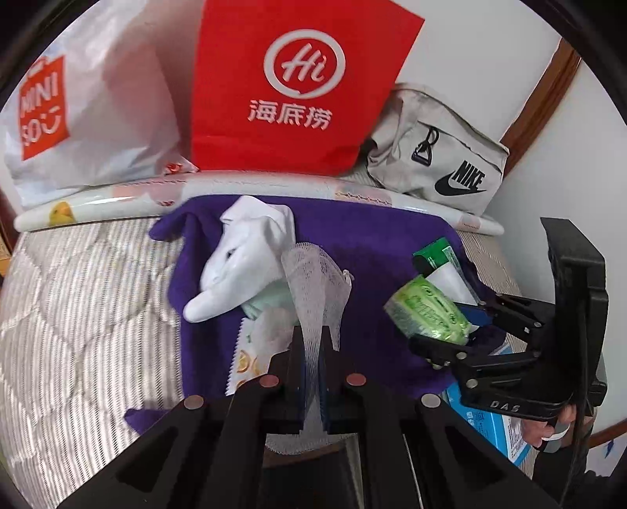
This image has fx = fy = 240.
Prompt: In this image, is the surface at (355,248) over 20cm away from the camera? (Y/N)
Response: Y.

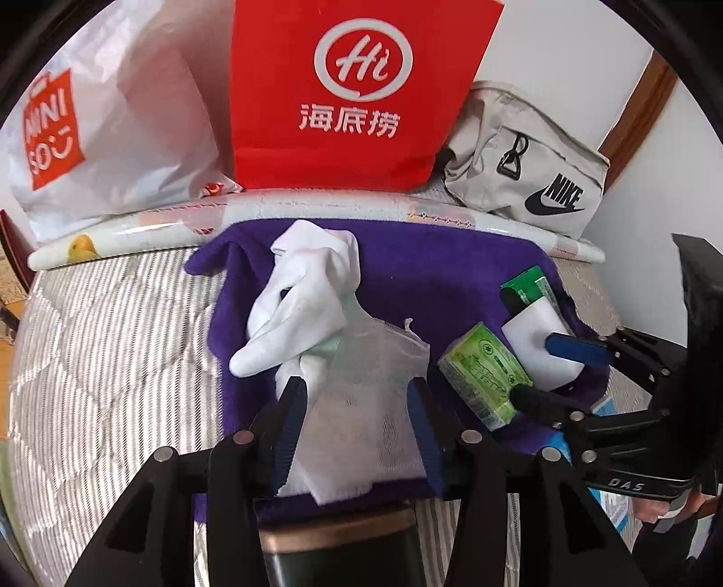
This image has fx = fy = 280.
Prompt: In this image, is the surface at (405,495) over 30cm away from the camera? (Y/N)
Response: N.

